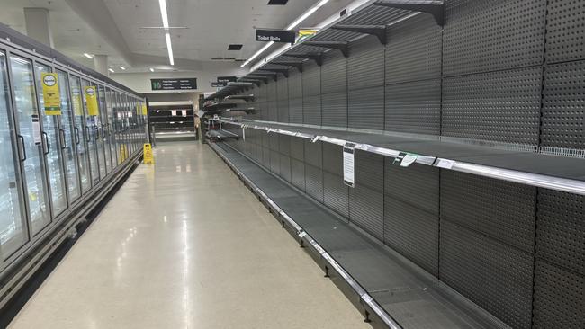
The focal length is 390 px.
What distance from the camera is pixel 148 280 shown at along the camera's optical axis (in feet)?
12.0

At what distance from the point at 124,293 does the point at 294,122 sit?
413 centimetres

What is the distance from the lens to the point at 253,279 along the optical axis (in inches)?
141

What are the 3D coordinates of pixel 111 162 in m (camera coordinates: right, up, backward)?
(-4.32, 0.05, -9.21)

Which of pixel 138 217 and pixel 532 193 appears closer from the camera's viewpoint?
pixel 532 193

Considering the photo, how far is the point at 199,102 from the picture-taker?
21609mm

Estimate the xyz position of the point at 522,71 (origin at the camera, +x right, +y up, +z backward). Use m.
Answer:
(1.25, 0.50, -2.10)

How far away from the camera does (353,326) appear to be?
8.96 ft

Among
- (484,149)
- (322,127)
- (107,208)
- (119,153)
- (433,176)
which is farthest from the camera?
(119,153)

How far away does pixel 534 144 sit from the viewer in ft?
6.73

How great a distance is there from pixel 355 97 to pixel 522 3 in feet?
7.21

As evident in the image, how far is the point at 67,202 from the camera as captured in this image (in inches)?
205

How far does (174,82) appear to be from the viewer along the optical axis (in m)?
22.4

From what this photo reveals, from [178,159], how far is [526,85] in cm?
1322

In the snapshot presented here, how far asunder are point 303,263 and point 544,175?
2779 millimetres

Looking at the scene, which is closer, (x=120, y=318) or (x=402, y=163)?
(x=402, y=163)

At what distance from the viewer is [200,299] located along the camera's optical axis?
322 cm

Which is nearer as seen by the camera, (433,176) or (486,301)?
(486,301)

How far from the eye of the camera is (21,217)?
378 cm

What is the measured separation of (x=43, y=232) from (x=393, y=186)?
12.2 ft

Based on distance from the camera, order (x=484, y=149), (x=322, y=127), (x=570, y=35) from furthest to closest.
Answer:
(x=322, y=127) > (x=484, y=149) > (x=570, y=35)

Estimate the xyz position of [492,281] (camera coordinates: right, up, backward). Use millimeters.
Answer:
(1193, -700, -2305)

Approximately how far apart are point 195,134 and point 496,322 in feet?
76.7
